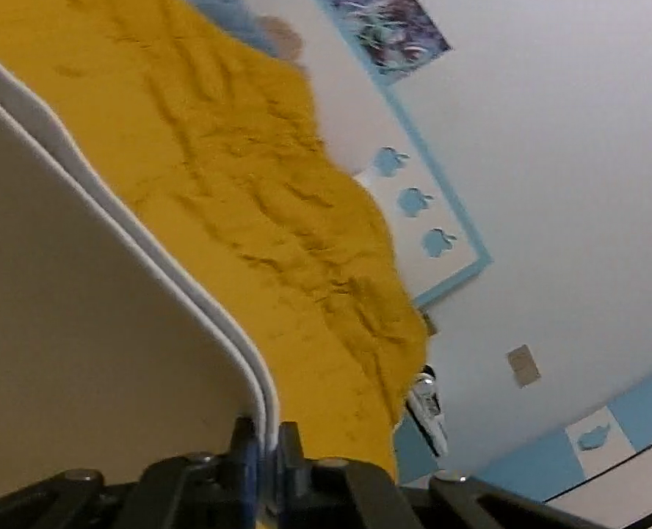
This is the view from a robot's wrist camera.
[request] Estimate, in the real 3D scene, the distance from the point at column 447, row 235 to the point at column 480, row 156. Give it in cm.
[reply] roughly 33.8 centimetres
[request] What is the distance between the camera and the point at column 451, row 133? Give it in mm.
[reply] roughly 2048 millimetres
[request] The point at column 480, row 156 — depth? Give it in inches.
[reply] roughly 80.8 inches
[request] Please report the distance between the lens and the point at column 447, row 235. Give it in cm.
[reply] roughly 209.5 centimetres
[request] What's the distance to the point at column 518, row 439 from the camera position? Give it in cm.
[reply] roughly 231.1 centimetres
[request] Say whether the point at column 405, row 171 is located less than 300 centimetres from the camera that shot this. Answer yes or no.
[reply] yes
